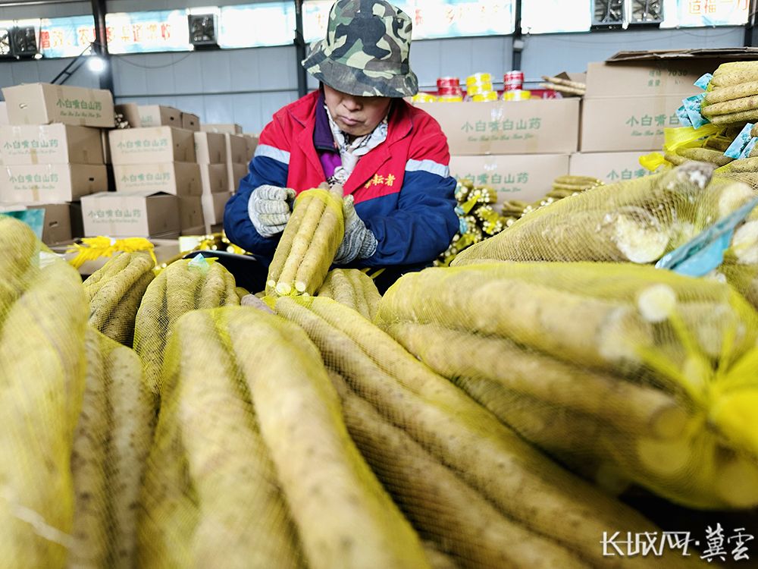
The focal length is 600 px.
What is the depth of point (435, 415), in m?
0.663
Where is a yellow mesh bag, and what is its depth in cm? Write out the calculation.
Pixel: (177, 303)
Edges: (138, 354), (214, 260)
Span in the image = √((214 - 138)² + (354 - 260)²) = 121 px
Real span ≈ 19.5 cm
Distance = focal length × real span / span in the image = 600 × 19.5 / 121 = 96.7 cm
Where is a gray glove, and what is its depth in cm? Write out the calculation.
Pixel: (354, 237)
Edges: (351, 195), (355, 259)
Span in the image = √((355 - 351)² + (259 - 195)²) = 64 px
Real span ≈ 13.8 cm
Distance = focal length × real span / span in the image = 600 × 13.8 / 64 = 129.4 cm
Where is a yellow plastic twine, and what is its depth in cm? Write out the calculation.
Pixel: (107, 248)
Edges: (66, 252), (152, 244)
Span in the image = √((152 - 66)² + (252 - 244)²) = 86 px
Real span ≈ 29.2 cm
Distance = focal length × real span / span in the image = 600 × 29.2 / 86 = 203.7 cm
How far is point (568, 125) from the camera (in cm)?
254.7
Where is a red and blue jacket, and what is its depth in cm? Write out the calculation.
Pixel: (376, 182)
Edges: (249, 168), (453, 196)
Span in the image = √((453 - 249)² + (196 - 168)²) = 206 px
Real span ≈ 54.0 cm
Distance = focal length × real span / span in the image = 600 × 54.0 / 206 = 157.3 cm
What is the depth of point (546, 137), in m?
2.577
